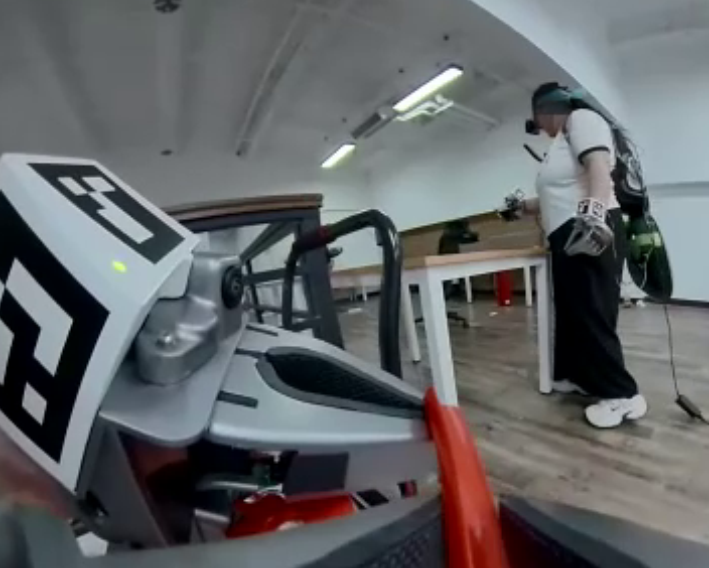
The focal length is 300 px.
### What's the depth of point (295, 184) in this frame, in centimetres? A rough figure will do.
669

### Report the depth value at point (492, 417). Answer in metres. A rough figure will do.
1.21

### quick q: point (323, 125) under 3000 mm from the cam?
nope

